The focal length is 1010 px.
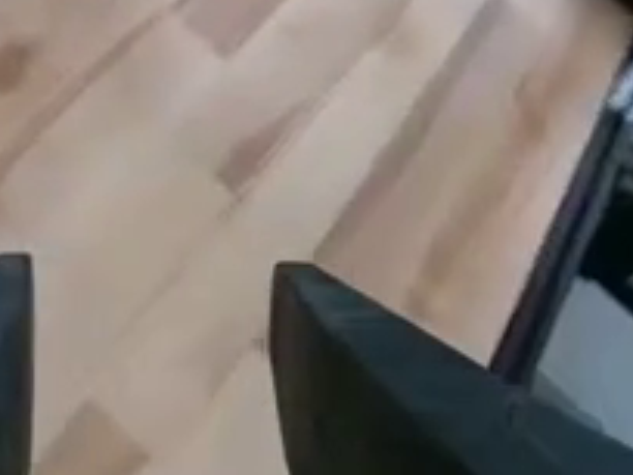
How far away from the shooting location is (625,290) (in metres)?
0.897

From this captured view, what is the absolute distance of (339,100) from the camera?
54.1 centimetres

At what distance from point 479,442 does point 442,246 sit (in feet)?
1.512

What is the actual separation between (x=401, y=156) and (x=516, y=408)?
472 millimetres

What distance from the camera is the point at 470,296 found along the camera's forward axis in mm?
526

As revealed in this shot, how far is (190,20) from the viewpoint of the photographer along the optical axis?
0.504 meters

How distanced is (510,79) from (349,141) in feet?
0.495

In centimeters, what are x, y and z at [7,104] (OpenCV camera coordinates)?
(-13.2, -5.7, 41.7)

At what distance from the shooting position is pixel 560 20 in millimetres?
703

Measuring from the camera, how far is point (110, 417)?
383 mm

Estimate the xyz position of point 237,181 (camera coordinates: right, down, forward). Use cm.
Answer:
(-3.8, -2.6, 47.3)

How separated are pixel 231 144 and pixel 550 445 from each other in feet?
1.363

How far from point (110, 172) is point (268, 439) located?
12.9 centimetres

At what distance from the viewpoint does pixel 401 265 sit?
0.510 meters

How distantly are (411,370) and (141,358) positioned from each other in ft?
1.079

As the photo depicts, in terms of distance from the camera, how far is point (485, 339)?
1.702 ft

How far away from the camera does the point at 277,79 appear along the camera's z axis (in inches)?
20.54

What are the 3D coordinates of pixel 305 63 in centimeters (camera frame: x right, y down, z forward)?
(-0.7, -9.2, 53.8)
